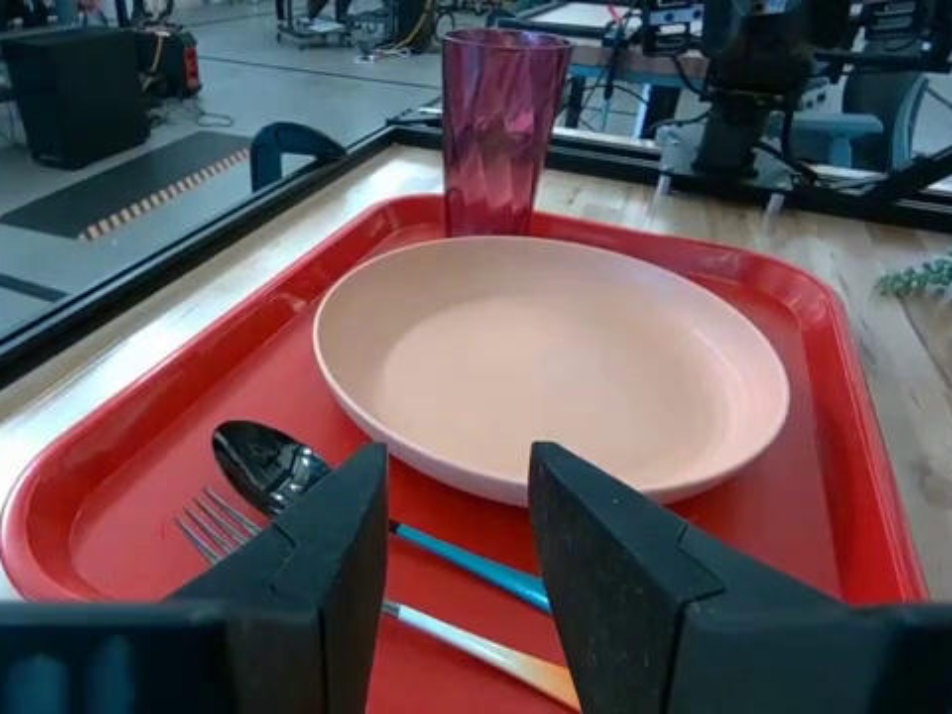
Getting the fingertips onto the tray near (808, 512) requires moving 6.9 inches to the right, 4.4 inches down and 6.3 inches forward.
Centering the claw on the cup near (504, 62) means moving it 1.9 inches to the right and 3.8 inches up.
Along its own axes, the gripper should go toward the fork by 3.6 inches to the left and 4.2 inches down.
Compared with the fingertips, the blue-handled spoon sits off to the side by 2.8 inches to the left.
The forward offset of the cup from the gripper's fingertips along the gripper's axis is 13.6 inches.
From the fingertips, the distance to the plate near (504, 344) comes to 11.5 inches.
